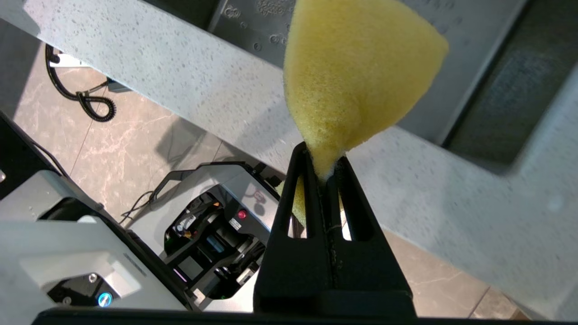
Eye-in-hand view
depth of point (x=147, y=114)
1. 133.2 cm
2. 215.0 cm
1. 133.2 cm
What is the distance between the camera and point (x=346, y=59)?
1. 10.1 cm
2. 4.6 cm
1. 10.1 cm
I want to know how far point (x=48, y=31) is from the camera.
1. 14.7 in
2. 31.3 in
1. 14.7 in
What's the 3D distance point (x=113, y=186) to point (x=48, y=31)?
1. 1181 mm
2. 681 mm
1. 1181 mm
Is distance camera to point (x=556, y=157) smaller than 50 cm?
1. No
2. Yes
2. Yes
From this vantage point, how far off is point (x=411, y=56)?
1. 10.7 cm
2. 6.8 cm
1. 10.7 cm
